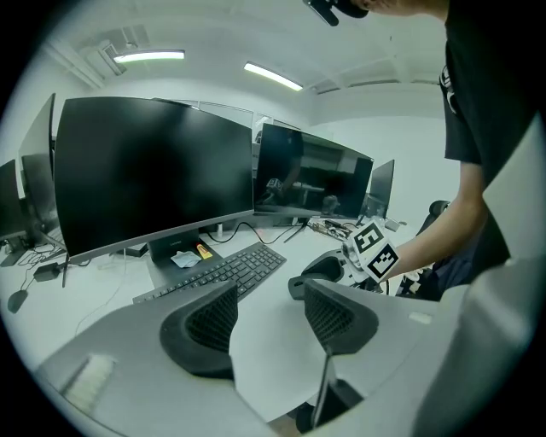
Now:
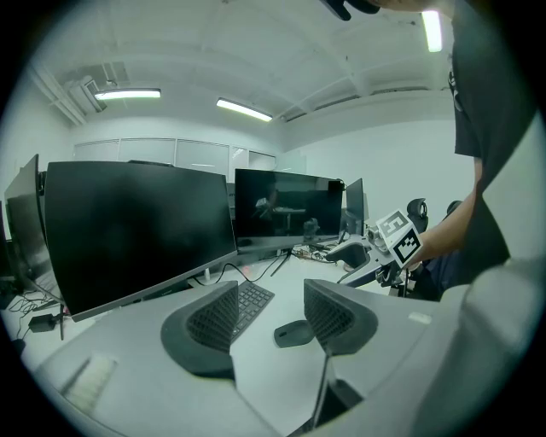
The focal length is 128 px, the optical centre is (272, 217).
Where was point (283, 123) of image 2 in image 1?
[314, 95]
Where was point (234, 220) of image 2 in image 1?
[255, 180]
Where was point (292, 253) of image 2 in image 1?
[307, 225]
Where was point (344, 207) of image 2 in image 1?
[367, 190]
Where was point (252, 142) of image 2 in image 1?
[278, 111]
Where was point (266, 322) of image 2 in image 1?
[275, 286]
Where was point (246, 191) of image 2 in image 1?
[272, 149]
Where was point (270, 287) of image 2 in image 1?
[282, 252]
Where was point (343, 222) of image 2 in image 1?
[364, 205]
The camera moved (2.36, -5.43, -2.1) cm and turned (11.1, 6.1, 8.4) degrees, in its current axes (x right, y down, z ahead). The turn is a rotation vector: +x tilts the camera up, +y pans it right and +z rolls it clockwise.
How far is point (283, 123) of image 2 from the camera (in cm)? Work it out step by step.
Same point in image 1: (314, 95)
Lens distortion: too large to triangulate
Estimated depth ≈ 360.5 cm
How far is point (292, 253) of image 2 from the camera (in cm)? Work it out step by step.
Same point in image 1: (307, 225)
Lens distortion: small
Corrected for the turn = (307, 225) rotated by (-11.1, -6.1, -8.4) degrees = (296, 246)
Shift in y = 246 - 253 = -7 px, too small to triangulate
Estimated depth ≈ 75.9 cm
